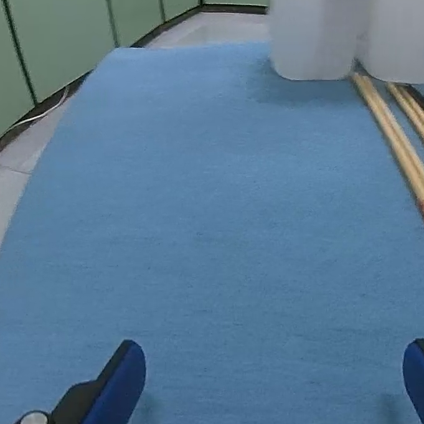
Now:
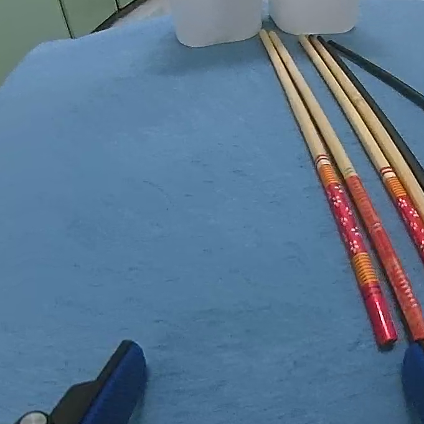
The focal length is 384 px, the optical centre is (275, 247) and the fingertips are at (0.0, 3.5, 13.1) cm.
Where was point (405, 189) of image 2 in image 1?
out of view
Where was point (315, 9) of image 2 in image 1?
[401, 58]
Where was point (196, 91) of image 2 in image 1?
[289, 123]
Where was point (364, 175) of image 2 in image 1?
out of view
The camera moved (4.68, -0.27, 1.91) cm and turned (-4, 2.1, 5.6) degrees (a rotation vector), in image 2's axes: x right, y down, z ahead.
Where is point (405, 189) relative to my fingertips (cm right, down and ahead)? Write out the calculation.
In image 1: out of view, so can't triangulate
Estimated depth ≈ 15.6 cm
Right of the camera ≈ 5.5 cm
Down from the camera ≈ -2.5 cm
From the fingertips = (right, down, depth) − fingertips = (5.5, -2.5, 15.6) − (0.0, 3.5, 13.1) = (5.5, -6.0, 2.5) cm
Between the fingers? no
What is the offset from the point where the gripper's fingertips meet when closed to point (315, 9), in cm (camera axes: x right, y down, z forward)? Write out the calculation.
In image 1: (401, 58)
Lens distortion: too large to triangulate
Estimated depth ≈ 24.2 cm
Right of the camera ≈ 3.0 cm
Down from the camera ≈ -17.6 cm
From the fingertips = (right, down, depth) − fingertips = (3.0, -17.6, 24.2) − (0.0, 3.5, 13.1) = (3.0, -21.1, 11.1) cm
Between the fingers? no
